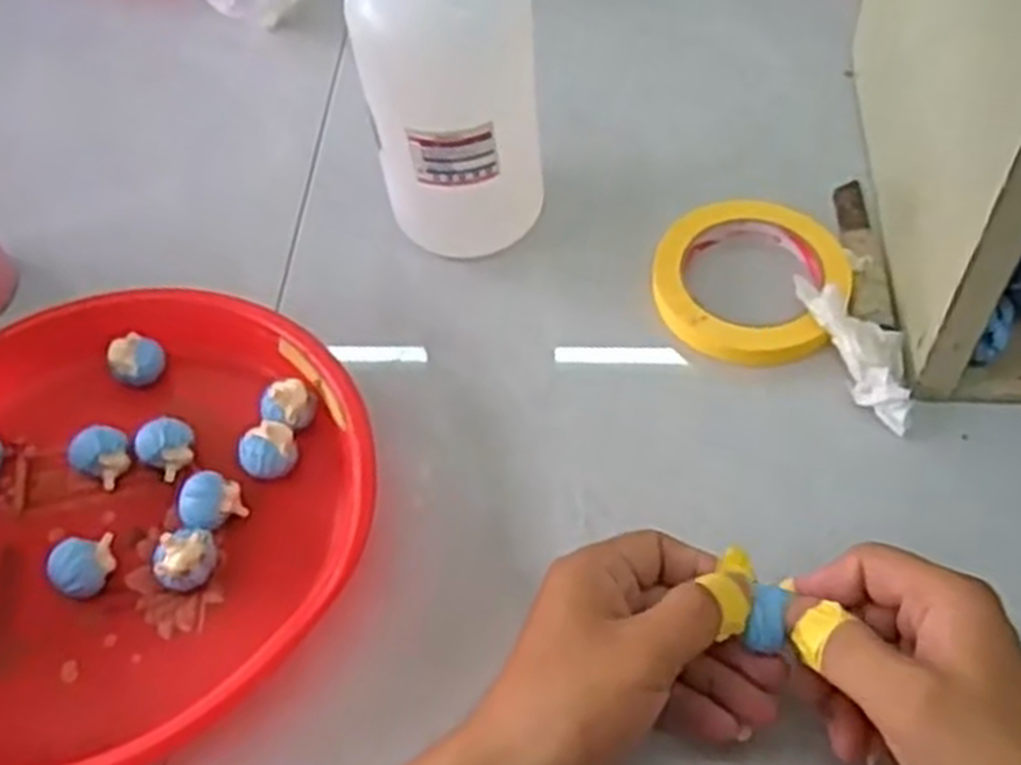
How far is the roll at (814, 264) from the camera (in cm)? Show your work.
Edges: (650, 283), (853, 283)
Physical size ≈ 11.4 cm
Apparent size = 853 - 650 = 203 px
Focal length ≈ 1030 px
Depth = focal length · physical size / apparent size = 1030 · 11.4 / 203 = 57.8 cm
